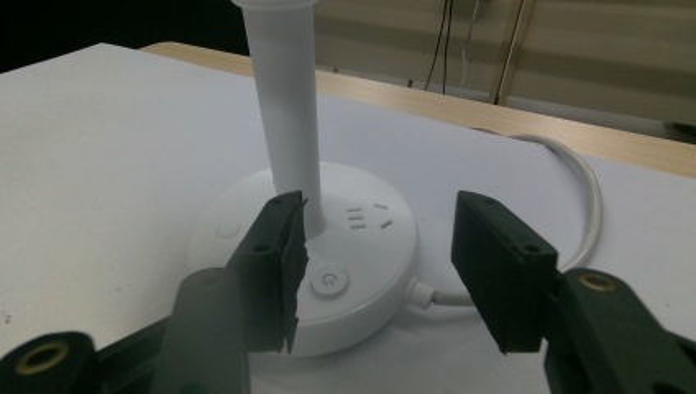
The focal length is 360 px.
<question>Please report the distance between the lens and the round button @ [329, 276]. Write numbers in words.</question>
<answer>Fifteen centimetres.</answer>
